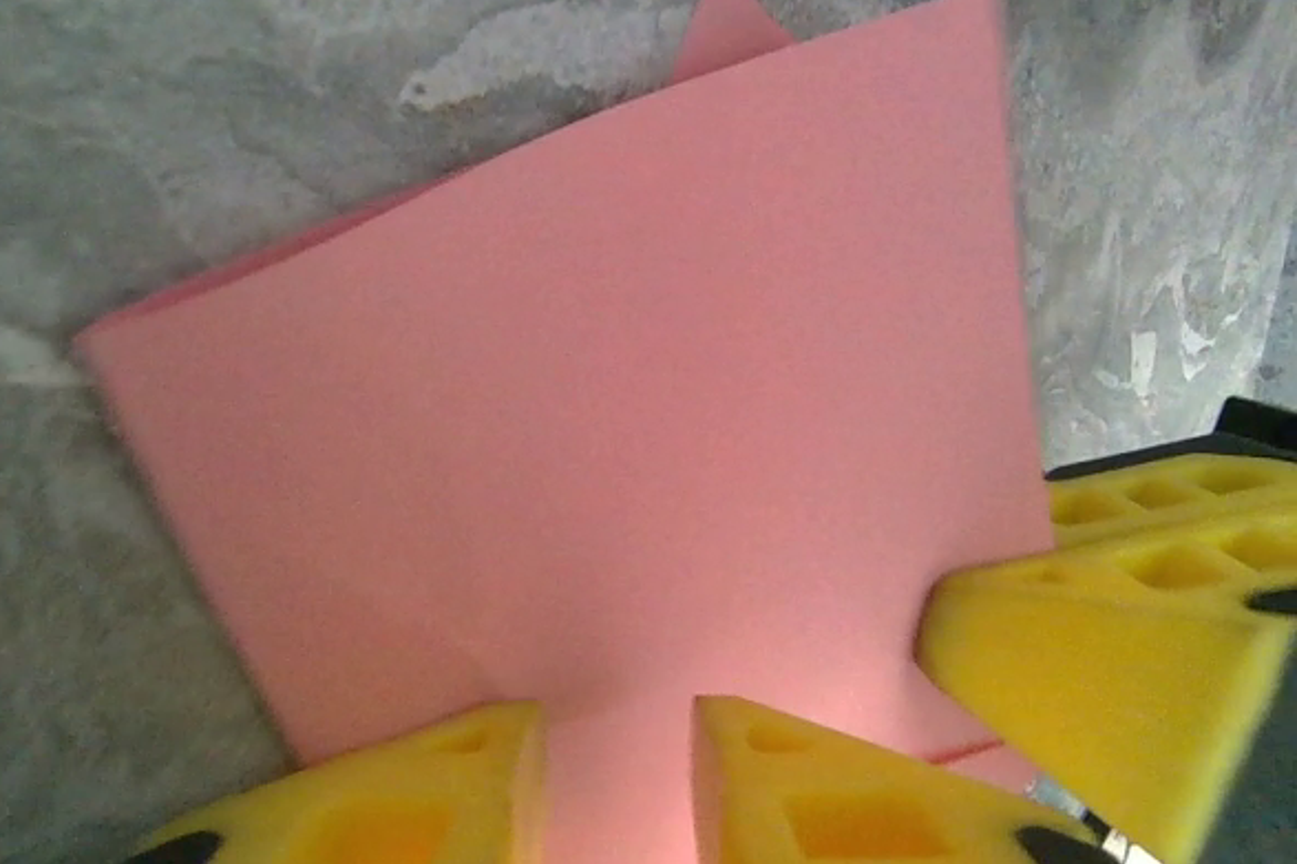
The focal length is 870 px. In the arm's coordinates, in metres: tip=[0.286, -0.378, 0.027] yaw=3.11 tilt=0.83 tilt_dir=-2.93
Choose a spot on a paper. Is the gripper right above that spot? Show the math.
Paper: at (637, 423)
Spot straight below the gripper: (584, 728)
Error right in the image ≈ 0.007 m
Error up in the image ≈ 0.034 m
Image right, in the arm's axes = (cos(yaw), sin(yaw)) = (cos(3.11), sin(3.11)) = (-1.000, 0.032)
Image up, in the arm's axes = (-sin(yaw), cos(yaw)) = (-0.032, -1.000)
Move = error right · image right + error up · image up = 0.007 · (-1.000, 0.032) + 0.034 · (-0.032, -1.000) = (-0.008, -0.034) m
Target = tip + move = (0.286, -0.378) + (-0.008, -0.034) = (0.278, -0.412) m
Length of the move = √((-0.008)² + (-0.034)²) = 0.035 m
Lined up (within 0.02 m)? 0.035 ≥ 0.02, so no
